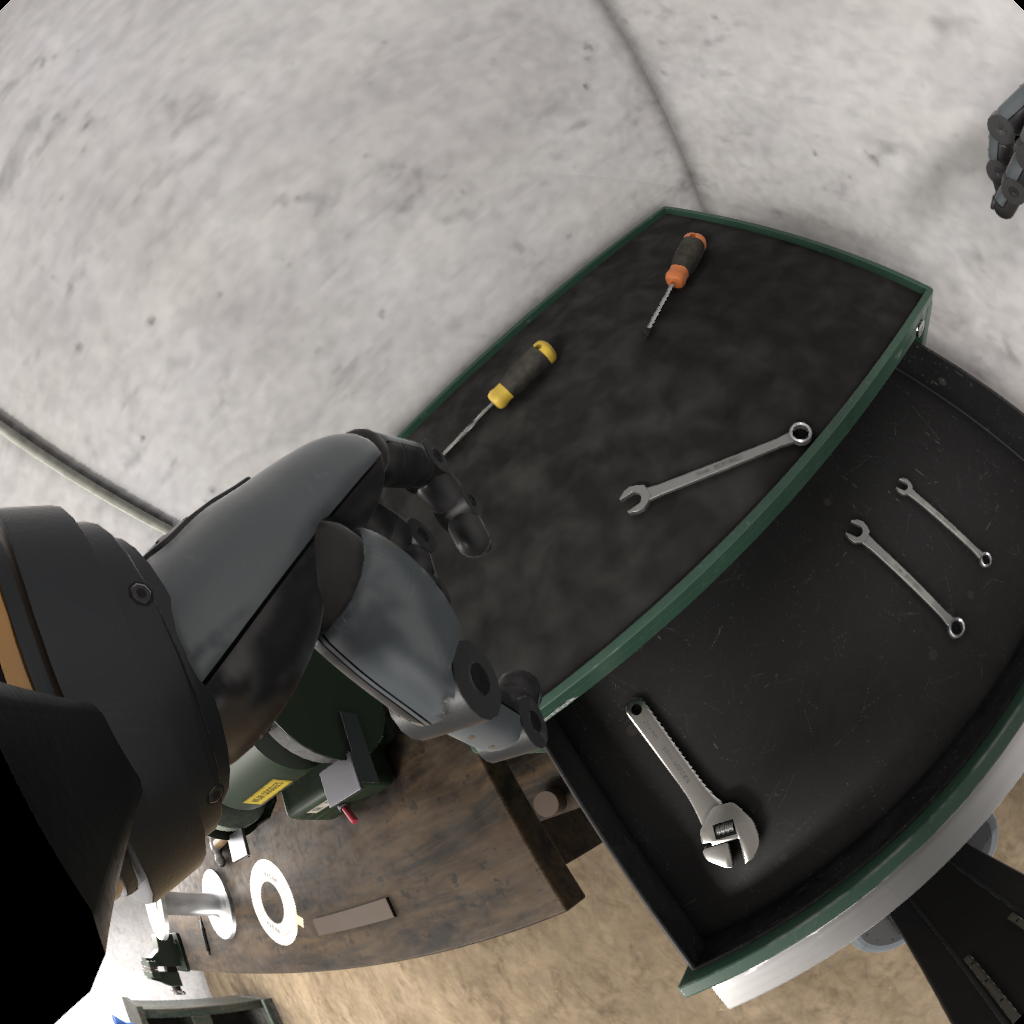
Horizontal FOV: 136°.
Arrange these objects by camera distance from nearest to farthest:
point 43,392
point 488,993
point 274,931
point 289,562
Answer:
point 289,562, point 43,392, point 274,931, point 488,993

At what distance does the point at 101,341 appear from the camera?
1.107ft

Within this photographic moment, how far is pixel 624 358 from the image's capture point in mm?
471

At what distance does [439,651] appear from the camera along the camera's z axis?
91 mm

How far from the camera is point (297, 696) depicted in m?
0.353

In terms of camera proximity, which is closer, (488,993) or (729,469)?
(729,469)

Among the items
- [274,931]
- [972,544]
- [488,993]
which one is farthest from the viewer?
[488,993]

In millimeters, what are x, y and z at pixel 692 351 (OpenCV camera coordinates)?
(197, -175, 422)

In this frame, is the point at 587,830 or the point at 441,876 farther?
the point at 587,830

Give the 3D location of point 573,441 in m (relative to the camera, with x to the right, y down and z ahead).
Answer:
(0.066, -0.075, 0.456)

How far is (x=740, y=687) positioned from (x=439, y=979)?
1748 millimetres

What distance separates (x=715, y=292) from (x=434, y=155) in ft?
1.287

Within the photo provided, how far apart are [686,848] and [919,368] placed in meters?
0.586

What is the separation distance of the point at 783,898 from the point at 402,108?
3.028 ft

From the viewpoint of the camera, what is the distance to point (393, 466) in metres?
0.140

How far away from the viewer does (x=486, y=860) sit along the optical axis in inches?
14.20

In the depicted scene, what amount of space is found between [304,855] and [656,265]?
3.410ft

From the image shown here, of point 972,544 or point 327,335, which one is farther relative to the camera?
point 327,335

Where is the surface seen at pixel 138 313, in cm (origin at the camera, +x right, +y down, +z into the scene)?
(-45.9, -24.4, 35.0)

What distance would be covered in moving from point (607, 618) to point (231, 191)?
613mm

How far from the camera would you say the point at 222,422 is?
0.496m

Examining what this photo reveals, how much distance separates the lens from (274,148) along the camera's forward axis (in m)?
0.318

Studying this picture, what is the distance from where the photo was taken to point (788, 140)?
0.341 m
